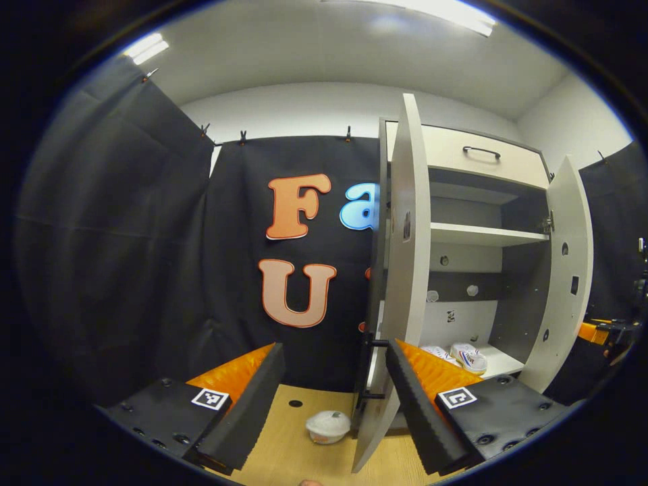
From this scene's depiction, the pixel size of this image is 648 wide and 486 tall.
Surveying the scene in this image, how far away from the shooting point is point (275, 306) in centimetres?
85.3

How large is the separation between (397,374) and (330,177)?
90.5 cm

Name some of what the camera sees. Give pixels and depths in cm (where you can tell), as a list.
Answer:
- wooden floor (287, 445)
- white bowl (327, 426)
- black handle (481, 152): 43.2 cm
- white shoe cabinet (476, 236)

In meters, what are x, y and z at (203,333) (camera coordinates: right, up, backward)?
(-0.508, -0.427, -0.729)

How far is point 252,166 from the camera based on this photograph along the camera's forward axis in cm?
96.1

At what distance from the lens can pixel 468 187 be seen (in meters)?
0.54

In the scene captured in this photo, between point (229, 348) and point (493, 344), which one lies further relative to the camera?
point (229, 348)

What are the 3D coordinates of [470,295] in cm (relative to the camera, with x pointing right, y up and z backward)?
(53.7, -22.3, -64.4)

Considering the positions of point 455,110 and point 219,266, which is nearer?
point 219,266

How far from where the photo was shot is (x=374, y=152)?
90.7 cm

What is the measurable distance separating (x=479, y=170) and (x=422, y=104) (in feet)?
5.08

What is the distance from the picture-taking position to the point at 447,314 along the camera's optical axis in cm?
64.5

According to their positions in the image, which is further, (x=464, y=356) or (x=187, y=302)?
(x=187, y=302)

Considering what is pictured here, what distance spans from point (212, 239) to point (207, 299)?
0.30 metres

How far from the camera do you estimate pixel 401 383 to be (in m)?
0.09

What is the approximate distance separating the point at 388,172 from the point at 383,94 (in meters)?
1.62

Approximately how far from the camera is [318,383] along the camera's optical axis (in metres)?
0.79

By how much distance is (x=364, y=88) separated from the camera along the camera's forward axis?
1439 millimetres
